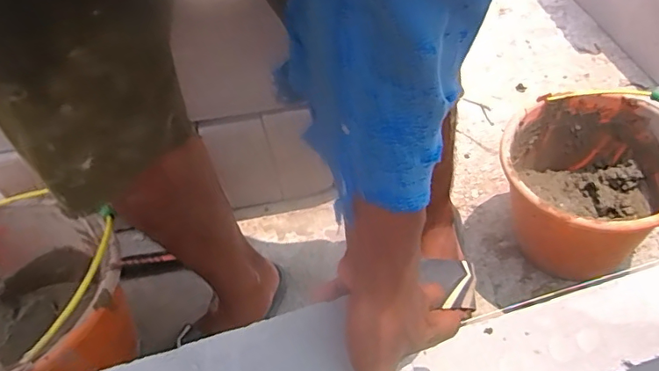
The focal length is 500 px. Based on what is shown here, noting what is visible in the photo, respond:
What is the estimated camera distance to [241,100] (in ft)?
2.540

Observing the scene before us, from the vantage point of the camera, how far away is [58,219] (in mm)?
772

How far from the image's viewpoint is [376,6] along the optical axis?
0.792 ft

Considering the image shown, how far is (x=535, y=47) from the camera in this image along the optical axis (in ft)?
4.119

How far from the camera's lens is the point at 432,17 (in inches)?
9.53

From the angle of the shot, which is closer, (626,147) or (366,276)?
(366,276)

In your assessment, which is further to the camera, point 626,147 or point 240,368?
point 626,147

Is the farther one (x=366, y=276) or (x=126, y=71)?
(x=126, y=71)

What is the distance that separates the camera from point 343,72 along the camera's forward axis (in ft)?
0.899

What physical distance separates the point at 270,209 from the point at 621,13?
3.354 feet

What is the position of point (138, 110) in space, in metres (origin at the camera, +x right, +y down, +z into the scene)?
(-0.169, -0.067, 0.502)

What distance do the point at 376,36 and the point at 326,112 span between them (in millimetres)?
63

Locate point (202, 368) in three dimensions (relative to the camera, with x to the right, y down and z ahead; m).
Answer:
(-0.098, 0.146, 0.418)

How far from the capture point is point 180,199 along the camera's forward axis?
0.594 meters

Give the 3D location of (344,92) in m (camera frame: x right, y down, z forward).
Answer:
(0.010, -0.050, 0.281)

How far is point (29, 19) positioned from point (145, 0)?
0.082m

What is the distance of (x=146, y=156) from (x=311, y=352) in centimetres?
26.0

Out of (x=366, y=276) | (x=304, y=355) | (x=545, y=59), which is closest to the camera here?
(x=366, y=276)

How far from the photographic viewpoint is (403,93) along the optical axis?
267mm

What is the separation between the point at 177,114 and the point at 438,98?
0.359 metres

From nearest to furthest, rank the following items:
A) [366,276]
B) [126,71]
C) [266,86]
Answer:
[366,276], [126,71], [266,86]

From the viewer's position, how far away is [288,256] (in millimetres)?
897

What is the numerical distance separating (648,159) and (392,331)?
2.173ft
